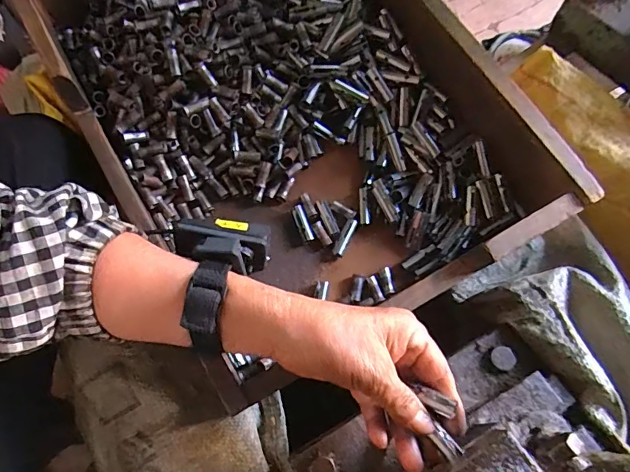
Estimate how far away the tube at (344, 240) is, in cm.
42.3
